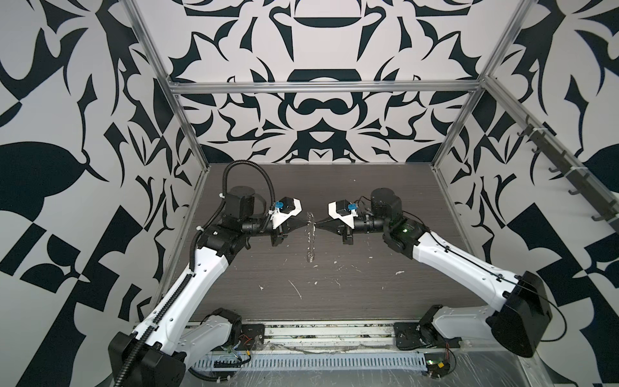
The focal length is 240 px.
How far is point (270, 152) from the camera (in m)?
1.218
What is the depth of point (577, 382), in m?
0.629
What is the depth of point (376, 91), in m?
0.982
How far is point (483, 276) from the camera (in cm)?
45.6
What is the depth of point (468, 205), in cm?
103.7
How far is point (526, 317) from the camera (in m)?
0.402
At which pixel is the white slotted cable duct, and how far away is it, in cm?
(277, 362), 71.6 cm
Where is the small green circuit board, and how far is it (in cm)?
(437, 367), 71.5 cm
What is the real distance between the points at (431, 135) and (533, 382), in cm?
91.5
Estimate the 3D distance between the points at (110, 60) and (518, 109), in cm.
122.9
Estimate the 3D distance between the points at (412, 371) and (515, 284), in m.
0.454
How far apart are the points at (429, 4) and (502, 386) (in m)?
1.144
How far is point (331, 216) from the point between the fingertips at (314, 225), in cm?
10.2
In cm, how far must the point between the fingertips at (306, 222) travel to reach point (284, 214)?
12.1
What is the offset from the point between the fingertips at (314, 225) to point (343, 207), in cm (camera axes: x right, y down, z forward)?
6.4, -6.0, -11.3
